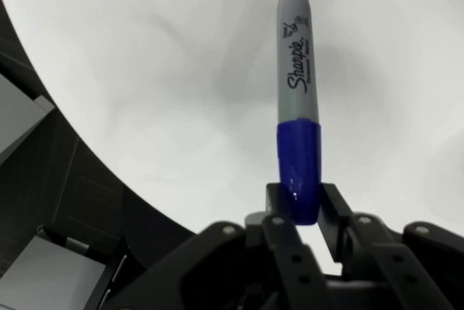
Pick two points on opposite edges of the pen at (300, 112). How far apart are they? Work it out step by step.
Actual size: about 2.0 cm
Opposite edges: (277, 112), (318, 112)
Size in the image = 318 - 277 = 41 px
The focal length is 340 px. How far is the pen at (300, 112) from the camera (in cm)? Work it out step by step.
Distance = focal length * actual size / size in the image = 340 * 2.0 / 41 = 16.6 cm
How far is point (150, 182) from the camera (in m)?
0.368
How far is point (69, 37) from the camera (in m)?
0.283
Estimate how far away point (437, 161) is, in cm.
30.6
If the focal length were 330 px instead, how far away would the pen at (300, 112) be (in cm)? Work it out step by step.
Distance = focal length * actual size / size in the image = 330 * 2.0 / 41 = 16.1 cm
